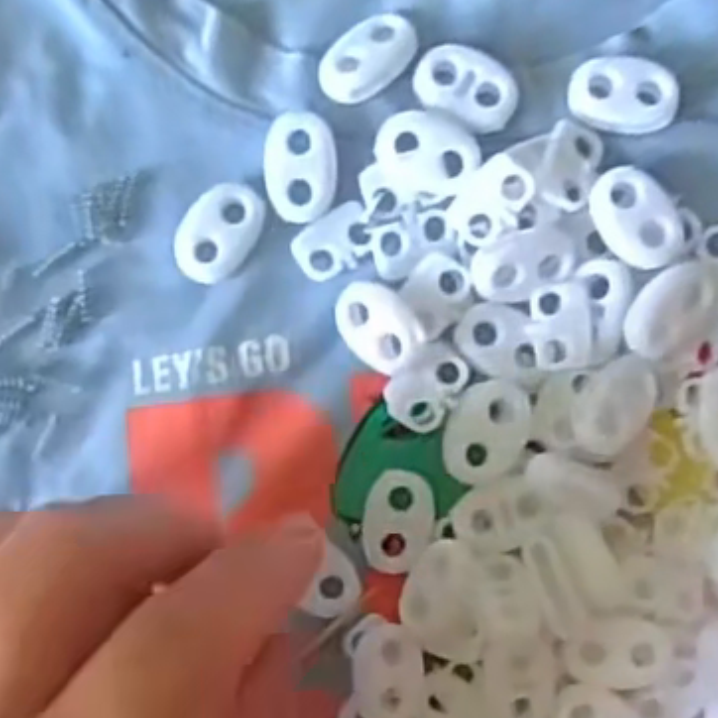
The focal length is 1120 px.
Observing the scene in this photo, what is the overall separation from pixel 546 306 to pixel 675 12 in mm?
67

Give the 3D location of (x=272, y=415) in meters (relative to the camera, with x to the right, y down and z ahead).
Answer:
(-0.019, 0.013, 0.244)

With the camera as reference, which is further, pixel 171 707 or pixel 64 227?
pixel 64 227

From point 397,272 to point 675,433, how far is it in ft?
0.228

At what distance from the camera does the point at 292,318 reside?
0.245 meters

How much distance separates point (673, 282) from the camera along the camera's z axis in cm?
23.6

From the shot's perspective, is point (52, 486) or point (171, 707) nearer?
point (171, 707)

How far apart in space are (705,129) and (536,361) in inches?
2.40

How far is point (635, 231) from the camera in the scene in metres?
0.240

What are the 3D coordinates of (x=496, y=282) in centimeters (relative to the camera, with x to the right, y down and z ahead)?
(2.9, -1.5, 24.0)

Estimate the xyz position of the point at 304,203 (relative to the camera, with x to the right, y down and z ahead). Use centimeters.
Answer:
(-1.2, -3.3, 24.6)

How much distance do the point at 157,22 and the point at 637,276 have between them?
4.54 inches

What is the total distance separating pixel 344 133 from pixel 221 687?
0.124m

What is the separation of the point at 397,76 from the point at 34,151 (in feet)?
0.262

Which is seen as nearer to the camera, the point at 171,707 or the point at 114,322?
the point at 171,707

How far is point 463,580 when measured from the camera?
228 mm

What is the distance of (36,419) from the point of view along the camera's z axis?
24.3cm

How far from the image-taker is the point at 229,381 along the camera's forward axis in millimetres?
242

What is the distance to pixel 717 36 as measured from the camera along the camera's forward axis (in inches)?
9.80

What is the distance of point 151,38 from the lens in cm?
24.8

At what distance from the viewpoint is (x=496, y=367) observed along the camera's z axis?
0.797 ft
